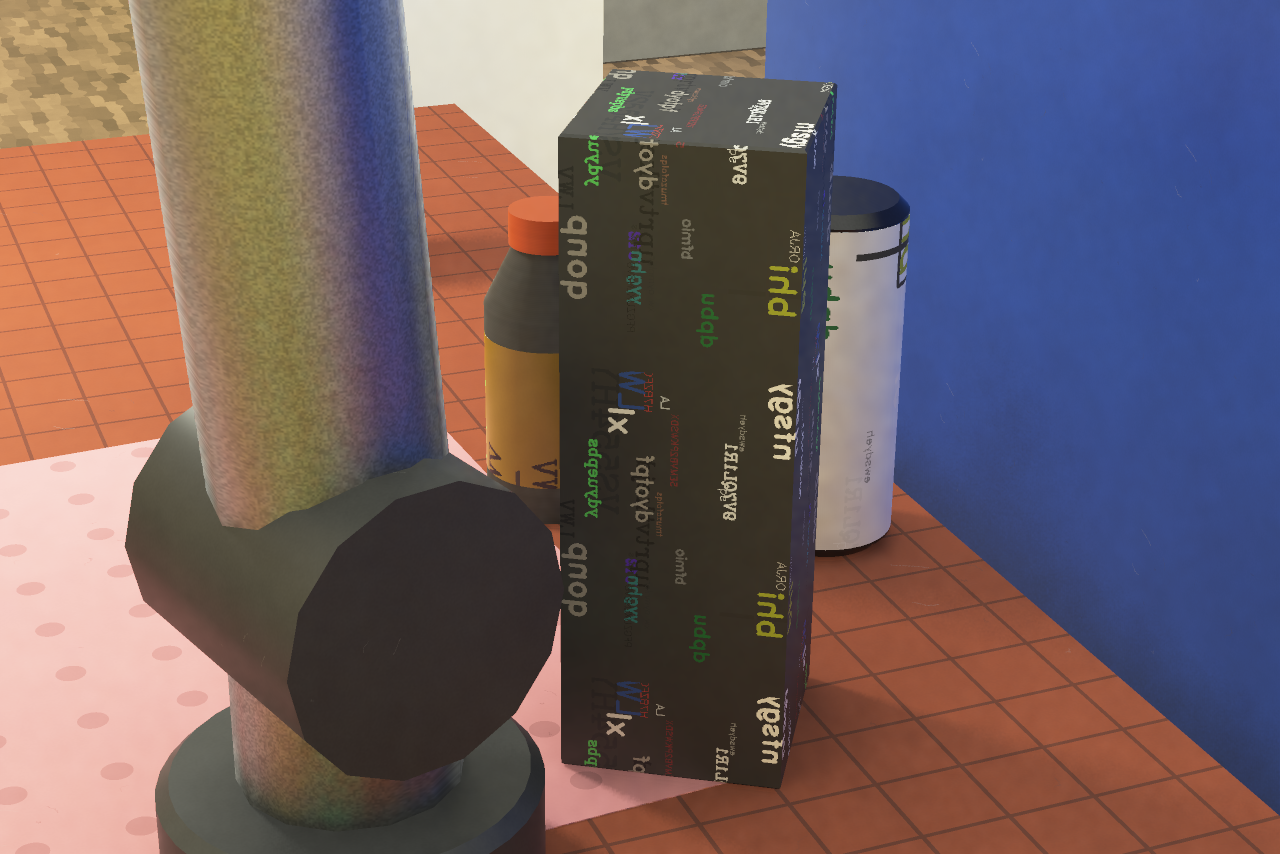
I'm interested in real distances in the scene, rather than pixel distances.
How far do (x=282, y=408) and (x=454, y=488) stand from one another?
48 millimetres

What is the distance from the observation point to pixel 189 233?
54.0 centimetres

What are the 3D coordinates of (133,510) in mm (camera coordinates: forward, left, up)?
(614, 139, -23)

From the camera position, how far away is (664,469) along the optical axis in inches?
25.67

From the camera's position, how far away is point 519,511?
1.907ft

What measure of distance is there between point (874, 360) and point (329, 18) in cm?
33.3

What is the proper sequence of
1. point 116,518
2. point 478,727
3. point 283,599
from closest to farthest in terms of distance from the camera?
point 283,599 < point 478,727 < point 116,518

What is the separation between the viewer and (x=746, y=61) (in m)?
3.774

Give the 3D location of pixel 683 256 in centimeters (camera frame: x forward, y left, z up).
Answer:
(62.4, -1.2, 4.8)

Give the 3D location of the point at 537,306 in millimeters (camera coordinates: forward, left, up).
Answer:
(820, 38, 44)

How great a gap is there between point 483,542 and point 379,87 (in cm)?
12.2

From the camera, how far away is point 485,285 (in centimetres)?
108.9

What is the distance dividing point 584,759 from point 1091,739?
16.4 cm

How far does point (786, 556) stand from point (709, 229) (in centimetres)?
10.3

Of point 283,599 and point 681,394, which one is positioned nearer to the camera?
point 283,599

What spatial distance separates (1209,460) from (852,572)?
31.0cm

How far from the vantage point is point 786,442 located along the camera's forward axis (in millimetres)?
641

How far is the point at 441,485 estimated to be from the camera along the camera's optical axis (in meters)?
0.562

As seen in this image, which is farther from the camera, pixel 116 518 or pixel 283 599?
pixel 116 518

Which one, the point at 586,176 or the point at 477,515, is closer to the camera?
the point at 477,515

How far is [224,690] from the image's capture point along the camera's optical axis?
0.740 m

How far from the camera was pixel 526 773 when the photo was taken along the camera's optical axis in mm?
633

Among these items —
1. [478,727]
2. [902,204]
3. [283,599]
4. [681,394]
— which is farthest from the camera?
[902,204]
